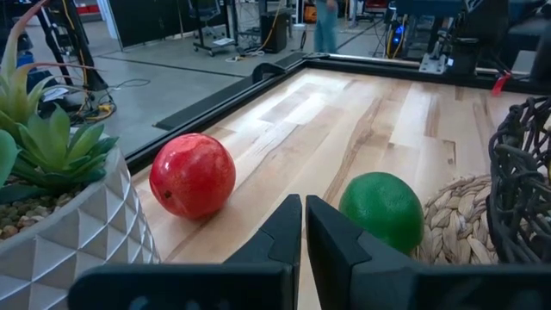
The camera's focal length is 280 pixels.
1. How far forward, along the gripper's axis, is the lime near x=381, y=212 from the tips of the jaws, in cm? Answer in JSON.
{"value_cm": 8.6}
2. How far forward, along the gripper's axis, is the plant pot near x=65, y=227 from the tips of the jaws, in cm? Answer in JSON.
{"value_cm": 2.0}
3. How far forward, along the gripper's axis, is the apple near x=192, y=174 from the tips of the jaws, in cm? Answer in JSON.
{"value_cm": 13.1}
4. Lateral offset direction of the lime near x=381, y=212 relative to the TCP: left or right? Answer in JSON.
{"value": "right"}
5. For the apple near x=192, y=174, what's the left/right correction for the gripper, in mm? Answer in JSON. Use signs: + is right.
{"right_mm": -87}
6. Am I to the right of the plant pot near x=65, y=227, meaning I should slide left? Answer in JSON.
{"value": true}
